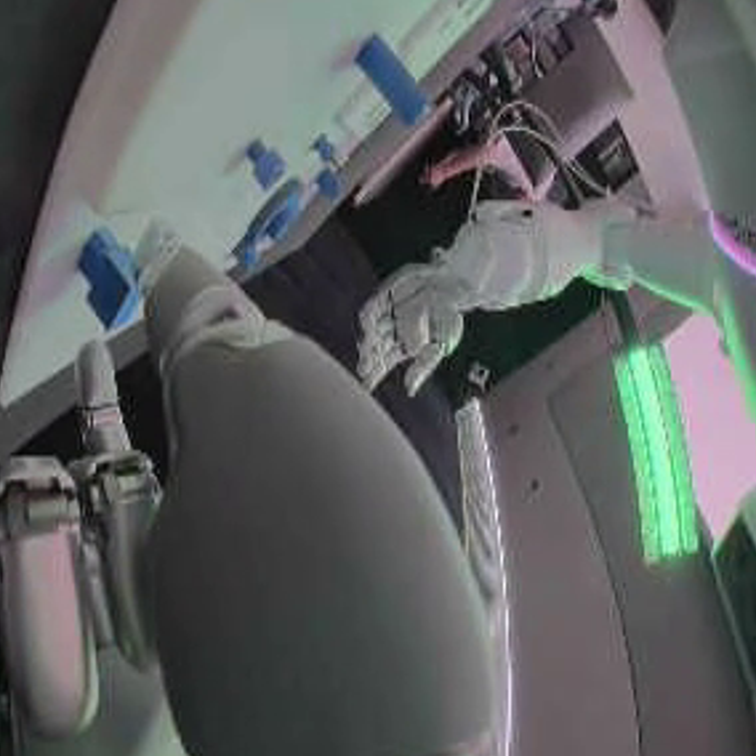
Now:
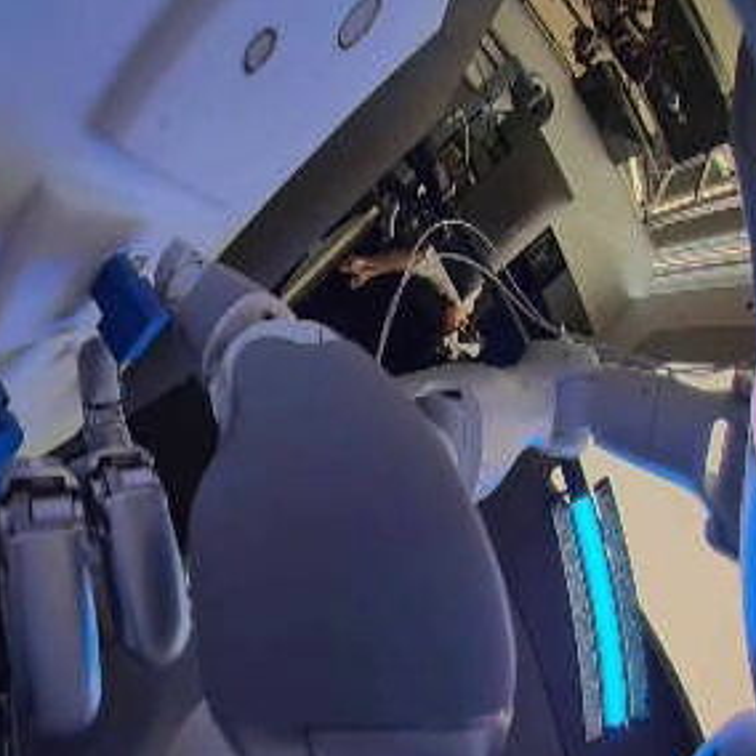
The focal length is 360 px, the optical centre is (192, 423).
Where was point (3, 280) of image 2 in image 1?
[364, 93]
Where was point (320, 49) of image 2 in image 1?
[459, 18]
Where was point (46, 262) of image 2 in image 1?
[374, 90]
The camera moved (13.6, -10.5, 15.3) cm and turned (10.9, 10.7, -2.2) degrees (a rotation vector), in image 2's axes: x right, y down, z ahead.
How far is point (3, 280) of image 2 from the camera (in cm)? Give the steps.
In image 1: (364, 93)
Lens distortion: too large to triangulate
Estimated depth: about 8.9 cm
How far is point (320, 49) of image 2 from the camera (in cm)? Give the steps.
In image 1: (459, 18)
Lens distortion: too large to triangulate
Estimated depth: about 9.3 cm
